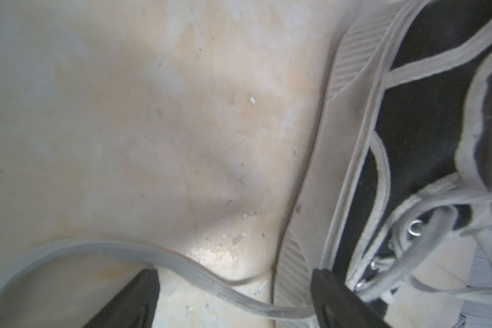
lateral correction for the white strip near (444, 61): Right
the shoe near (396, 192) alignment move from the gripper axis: Right 83 mm, then up 32 mm
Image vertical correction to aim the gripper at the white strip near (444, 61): Up
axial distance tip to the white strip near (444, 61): 40 mm
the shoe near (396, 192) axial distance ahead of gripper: 19 mm
